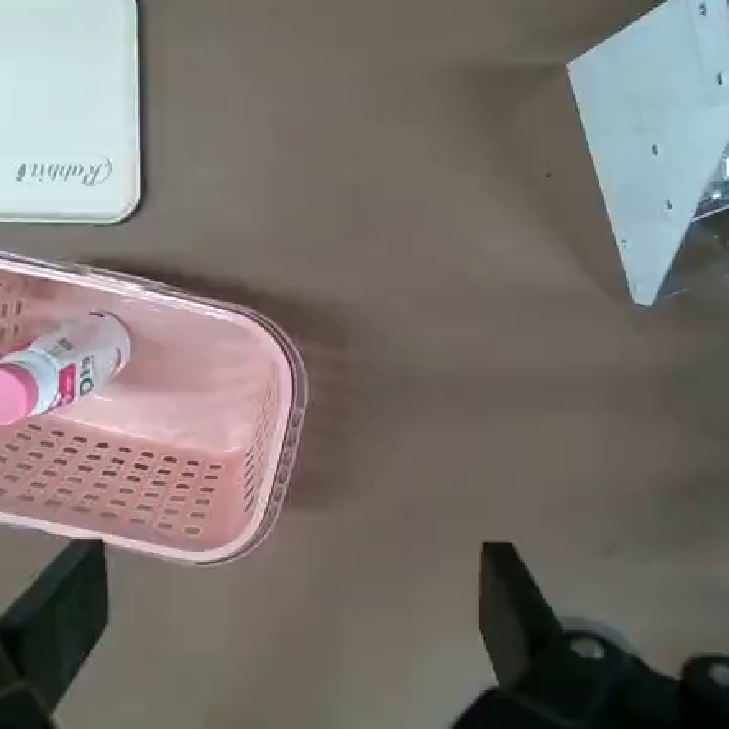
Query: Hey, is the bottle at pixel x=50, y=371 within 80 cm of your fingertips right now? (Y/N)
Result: Y
